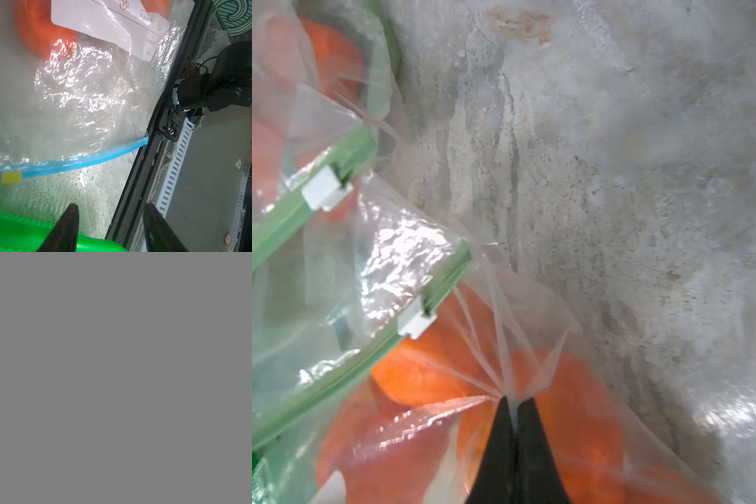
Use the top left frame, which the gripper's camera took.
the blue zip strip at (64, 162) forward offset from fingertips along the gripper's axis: 10.4 cm
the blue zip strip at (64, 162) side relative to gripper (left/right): left
